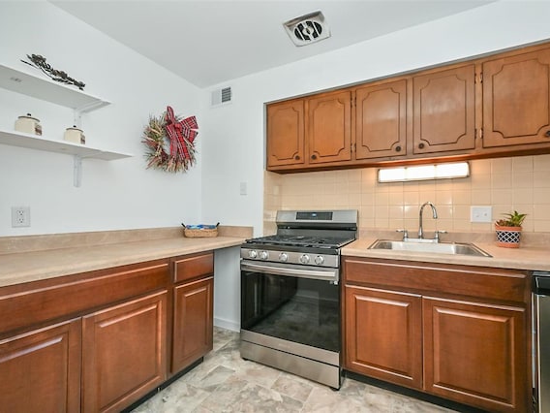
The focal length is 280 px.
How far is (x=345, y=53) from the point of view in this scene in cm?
222

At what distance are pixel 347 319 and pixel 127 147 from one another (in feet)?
6.87

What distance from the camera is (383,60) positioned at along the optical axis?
2070 mm

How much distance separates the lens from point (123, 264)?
1.49 m

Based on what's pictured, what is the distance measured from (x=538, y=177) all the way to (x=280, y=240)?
1.84 metres

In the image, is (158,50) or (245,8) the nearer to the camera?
(245,8)

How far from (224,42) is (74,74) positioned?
107 cm

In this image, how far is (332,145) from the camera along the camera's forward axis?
228cm

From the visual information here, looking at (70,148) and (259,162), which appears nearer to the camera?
(70,148)

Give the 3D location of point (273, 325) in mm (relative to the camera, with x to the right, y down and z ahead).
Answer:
(-9, 881, 2071)

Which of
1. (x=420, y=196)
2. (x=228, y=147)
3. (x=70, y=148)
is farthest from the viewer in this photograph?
(x=228, y=147)

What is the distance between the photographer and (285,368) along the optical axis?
1989 mm

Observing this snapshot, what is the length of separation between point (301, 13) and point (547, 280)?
2.07 metres

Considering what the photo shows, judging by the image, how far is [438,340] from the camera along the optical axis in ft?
5.23

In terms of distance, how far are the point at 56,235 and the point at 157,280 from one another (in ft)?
2.33

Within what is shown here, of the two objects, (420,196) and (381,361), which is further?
(420,196)

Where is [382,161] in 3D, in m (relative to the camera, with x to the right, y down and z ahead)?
(0.82, -0.34, 2.11)

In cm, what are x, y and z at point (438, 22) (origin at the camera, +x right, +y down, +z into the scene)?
(113, -127, 190)

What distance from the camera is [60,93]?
165 centimetres

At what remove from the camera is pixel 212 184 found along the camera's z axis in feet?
9.36

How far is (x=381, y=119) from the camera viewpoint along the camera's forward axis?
82.5 inches

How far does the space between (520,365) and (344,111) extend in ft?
6.30

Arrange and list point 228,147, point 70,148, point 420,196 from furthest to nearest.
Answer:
point 228,147 → point 420,196 → point 70,148
